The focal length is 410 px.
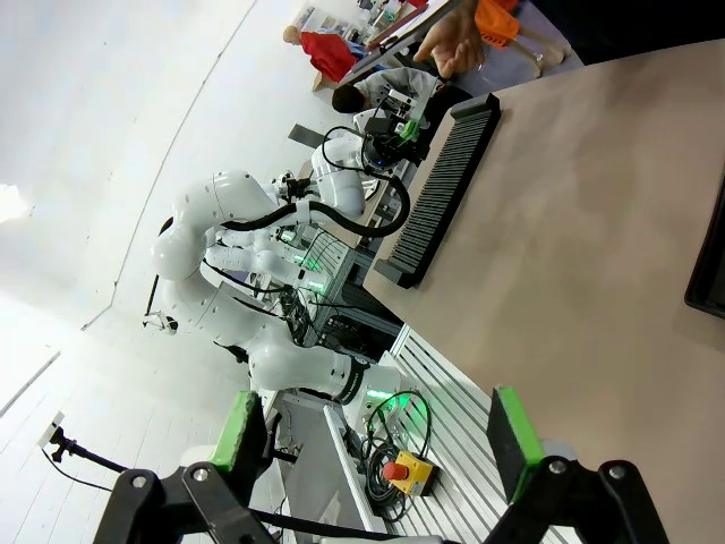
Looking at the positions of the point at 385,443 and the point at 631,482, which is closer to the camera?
the point at 631,482

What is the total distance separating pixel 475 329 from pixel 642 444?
1.161 feet

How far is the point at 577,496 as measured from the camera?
8.3 centimetres

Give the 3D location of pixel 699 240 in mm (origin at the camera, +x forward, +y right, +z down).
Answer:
(326, 357, -42)

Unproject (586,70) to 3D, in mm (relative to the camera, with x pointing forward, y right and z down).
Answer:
(596, 406, -383)

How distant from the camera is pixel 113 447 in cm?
261.4

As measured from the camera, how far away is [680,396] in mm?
293

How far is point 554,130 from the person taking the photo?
63.7 centimetres

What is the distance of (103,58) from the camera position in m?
3.97

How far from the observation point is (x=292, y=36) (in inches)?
122.02

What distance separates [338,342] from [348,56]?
2.48 metres

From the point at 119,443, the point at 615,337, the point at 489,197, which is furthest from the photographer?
the point at 119,443

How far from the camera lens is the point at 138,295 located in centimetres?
503.1

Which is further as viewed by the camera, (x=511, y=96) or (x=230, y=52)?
(x=230, y=52)

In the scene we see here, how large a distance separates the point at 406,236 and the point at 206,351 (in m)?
5.12

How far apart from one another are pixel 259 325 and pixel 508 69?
293.4 cm

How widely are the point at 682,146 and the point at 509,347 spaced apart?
367 millimetres

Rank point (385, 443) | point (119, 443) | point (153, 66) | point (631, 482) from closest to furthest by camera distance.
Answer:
point (631, 482)
point (385, 443)
point (119, 443)
point (153, 66)

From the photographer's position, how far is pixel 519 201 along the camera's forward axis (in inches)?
26.08

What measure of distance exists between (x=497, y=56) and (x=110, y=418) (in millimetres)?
4630

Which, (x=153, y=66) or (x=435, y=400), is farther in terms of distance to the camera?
(x=153, y=66)

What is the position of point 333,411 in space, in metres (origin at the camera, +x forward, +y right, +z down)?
(1.263, -0.098, 0.423)

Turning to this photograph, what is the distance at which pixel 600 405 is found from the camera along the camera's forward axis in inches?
14.82
